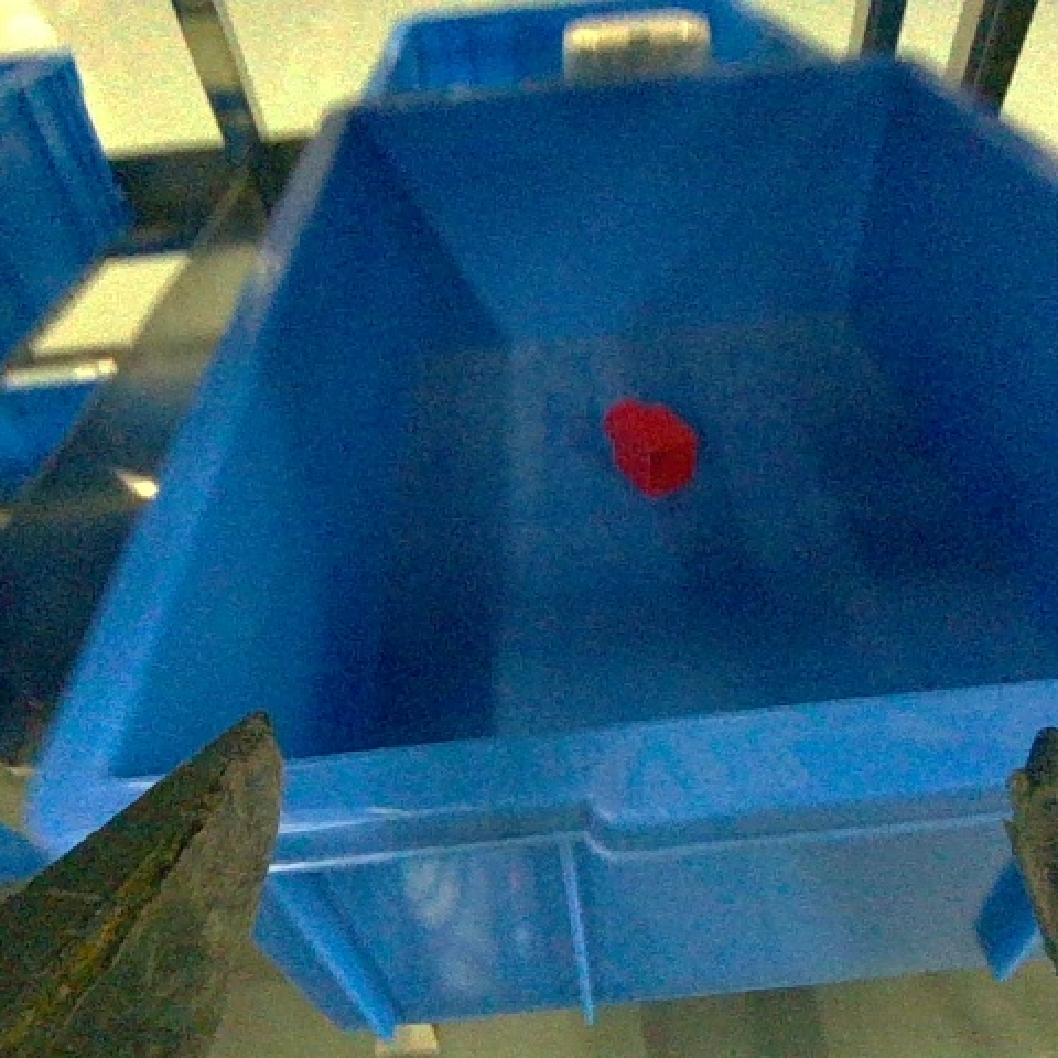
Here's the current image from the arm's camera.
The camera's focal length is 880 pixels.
To fit around the small red block at (653, 441), the fingers should spread 0.044 m.
Measured end to end, the small red block at (653, 441) is approximately 0.064 m.
